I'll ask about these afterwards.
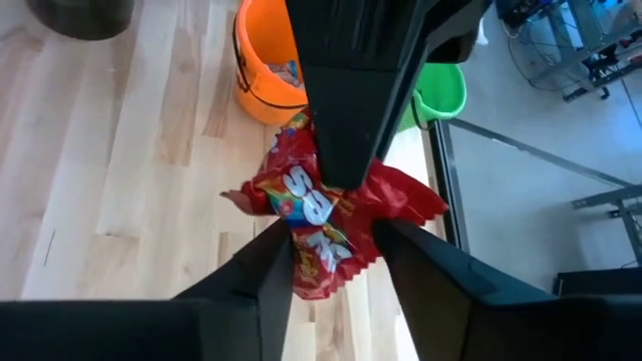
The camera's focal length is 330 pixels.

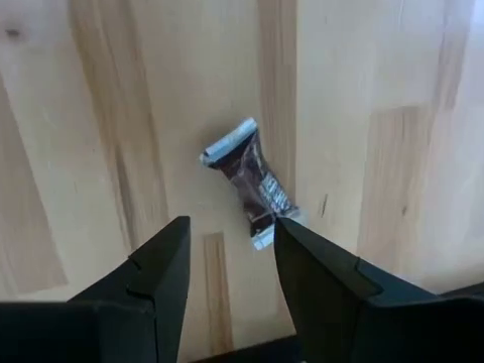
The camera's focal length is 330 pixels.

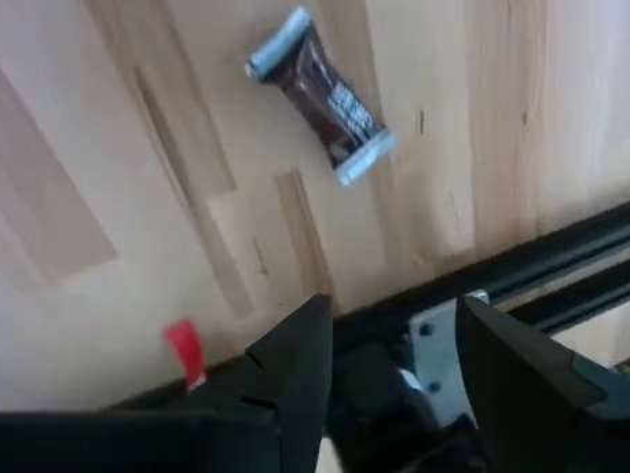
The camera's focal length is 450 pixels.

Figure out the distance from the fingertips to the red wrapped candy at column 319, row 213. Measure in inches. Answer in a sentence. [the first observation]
The distance from the fingertips to the red wrapped candy at column 319, row 213 is 0.6 inches.
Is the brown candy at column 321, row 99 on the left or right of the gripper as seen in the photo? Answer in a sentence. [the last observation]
Aligning the TCP with the brown candy at column 321, row 99 requires a shift to the left.
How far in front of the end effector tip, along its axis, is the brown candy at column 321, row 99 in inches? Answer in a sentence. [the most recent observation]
The approach-axis offset between the TCP and the brown candy at column 321, row 99 is 3.6 inches.
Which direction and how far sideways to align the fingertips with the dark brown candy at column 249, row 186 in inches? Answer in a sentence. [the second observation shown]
The left/right gap between the gripper fingers and the dark brown candy at column 249, row 186 measures 0.3 inches to the right.
